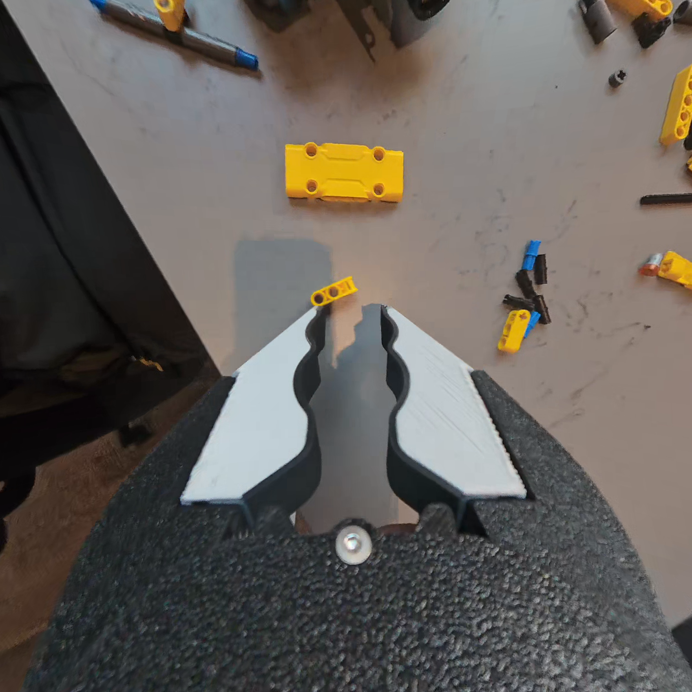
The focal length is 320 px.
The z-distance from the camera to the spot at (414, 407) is 8.4 centimetres.
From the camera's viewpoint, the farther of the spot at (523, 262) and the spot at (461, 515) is the spot at (523, 262).
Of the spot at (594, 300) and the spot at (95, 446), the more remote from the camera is the spot at (95, 446).
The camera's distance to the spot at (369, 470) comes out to 17.3 centimetres.
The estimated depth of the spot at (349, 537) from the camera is 5.5 centimetres.
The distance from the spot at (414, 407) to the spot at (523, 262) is 13.1 centimetres.
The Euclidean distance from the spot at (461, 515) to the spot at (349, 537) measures 2.4 centimetres.
